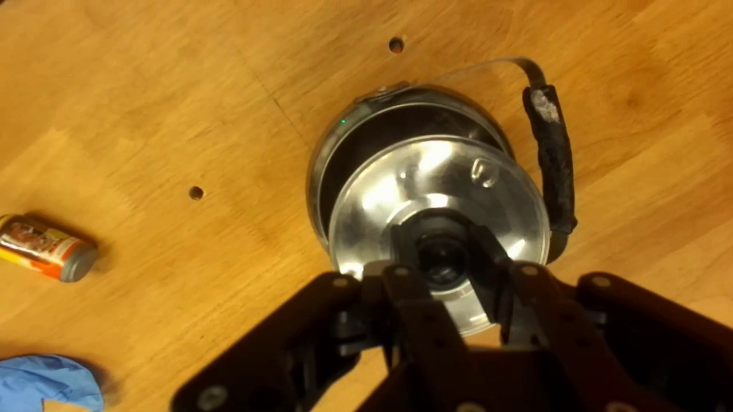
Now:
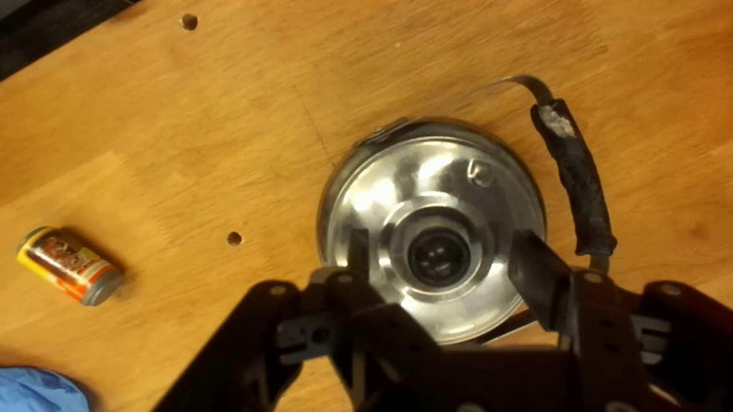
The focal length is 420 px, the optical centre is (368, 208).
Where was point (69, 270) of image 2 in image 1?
[40, 252]
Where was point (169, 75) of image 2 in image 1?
[92, 38]
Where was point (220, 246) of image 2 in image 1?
[184, 203]
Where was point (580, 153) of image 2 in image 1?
moved
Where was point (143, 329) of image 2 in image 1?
[129, 297]
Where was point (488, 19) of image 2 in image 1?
out of view
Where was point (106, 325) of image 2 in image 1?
[93, 301]
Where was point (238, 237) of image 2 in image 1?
[199, 190]
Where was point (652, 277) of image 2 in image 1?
[597, 153]
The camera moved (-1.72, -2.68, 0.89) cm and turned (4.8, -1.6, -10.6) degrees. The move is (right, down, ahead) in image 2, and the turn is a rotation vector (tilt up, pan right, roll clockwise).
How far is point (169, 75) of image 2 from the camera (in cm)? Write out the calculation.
Same point in image 1: (92, 38)
Lens distortion: small
Corrected for the turn = (92, 38) rotated by (-4.8, 1.6, 10.6) degrees = (148, 36)
Disparity in y = 36 - 75 = -39 px
Pixels from centre = 36 - 208 = -172 px
Depth = (focal length × move down - pixels from centre × move ahead) / disparity = (420 × (-2.68) - (-172) × 0.89) / (-39) = (-1125.6 - (-153.08)) / (-39) = -972.52 / (-39) = 24.9 cm
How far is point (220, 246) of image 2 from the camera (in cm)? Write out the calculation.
Same point in image 1: (184, 203)
Lens distortion: small
Corrected for the turn = (184, 203) rotated by (-4.8, 1.6, 10.6) degrees = (199, 206)
Disparity in y = 206 - 246 = -40 px
Pixels from centre = 206 - 208 = -2 px
Depth = (focal length × move down - pixels from centre × move ahead) / disparity = (420 × (-2.68) - (-2) × 0.89) / (-40) = (-1125.6 - (-1.78)) / (-40) = -1123.82 / (-40) = 28.1 cm
